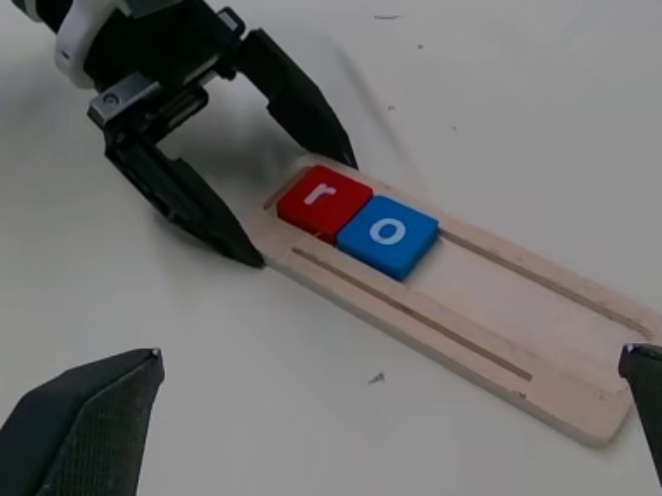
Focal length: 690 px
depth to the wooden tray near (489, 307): 25.2cm
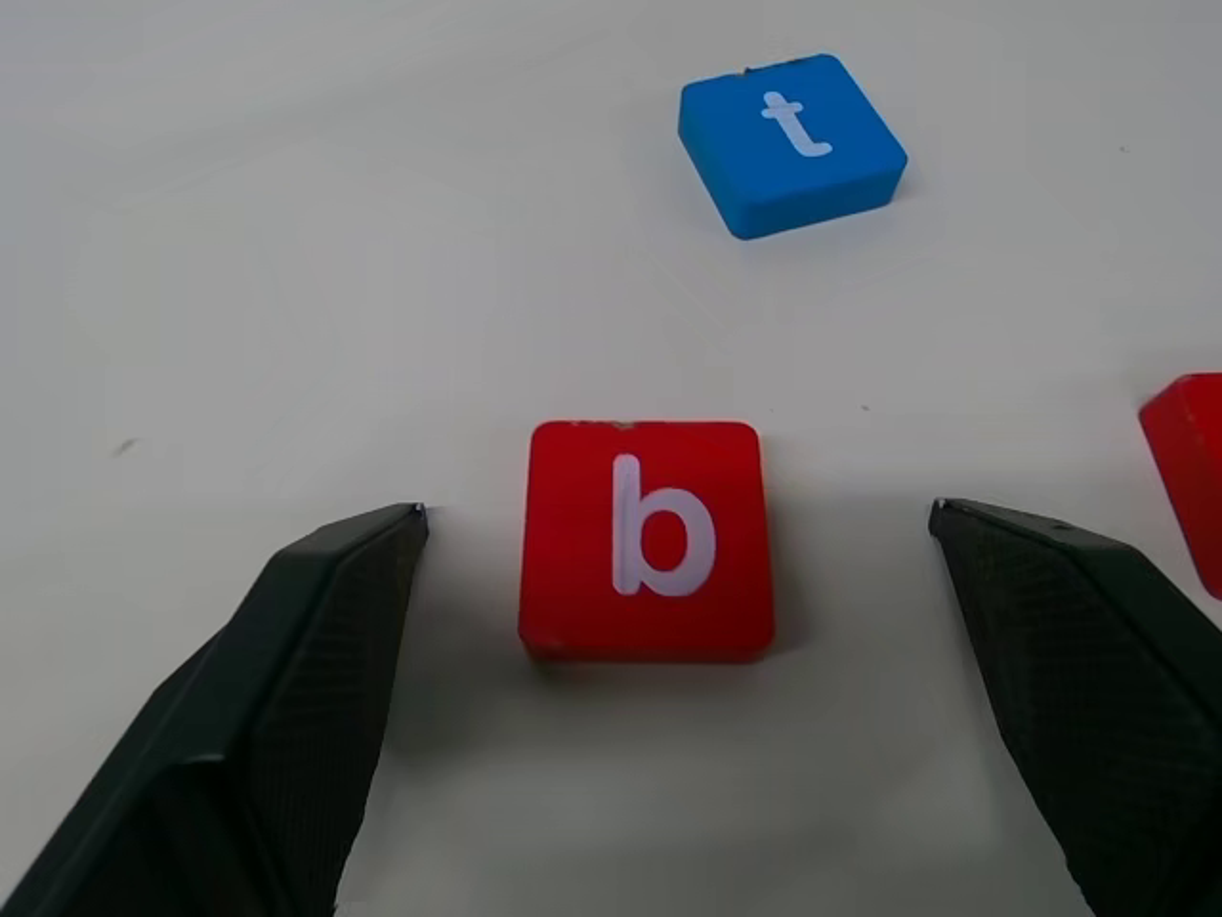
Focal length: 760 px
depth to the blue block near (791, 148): 12.4cm
